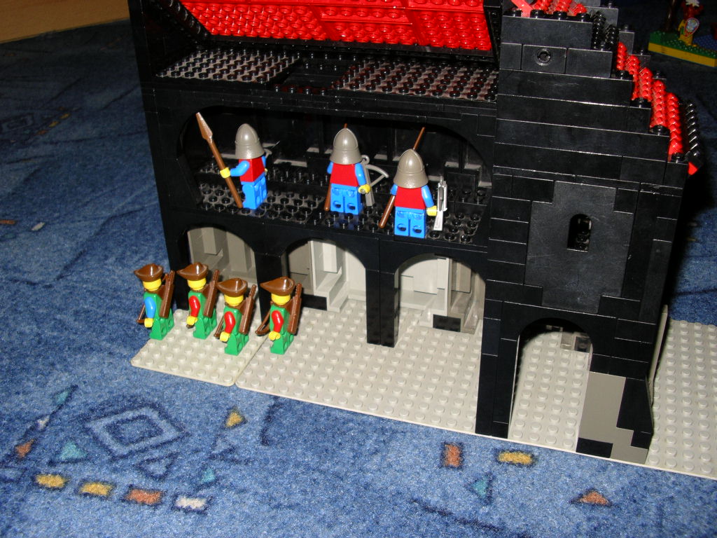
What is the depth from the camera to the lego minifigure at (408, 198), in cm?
39.6
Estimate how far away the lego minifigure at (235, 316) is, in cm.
43.1
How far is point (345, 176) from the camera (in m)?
0.410
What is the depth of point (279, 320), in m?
0.418
